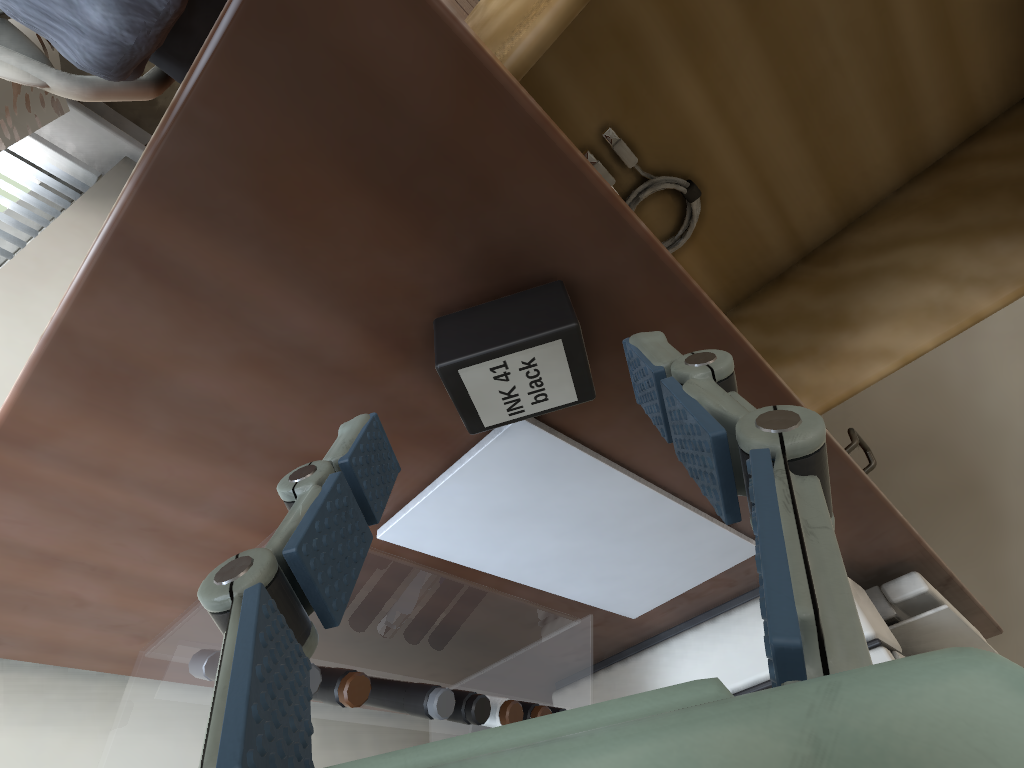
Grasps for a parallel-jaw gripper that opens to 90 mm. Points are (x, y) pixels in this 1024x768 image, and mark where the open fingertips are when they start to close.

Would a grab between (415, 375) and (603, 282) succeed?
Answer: Yes

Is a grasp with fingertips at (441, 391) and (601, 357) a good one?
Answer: Yes

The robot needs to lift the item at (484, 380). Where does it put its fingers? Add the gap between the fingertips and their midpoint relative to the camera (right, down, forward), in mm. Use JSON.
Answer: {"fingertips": [[412, 363], [610, 343]], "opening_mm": 86, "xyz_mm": [0, -13, 226]}

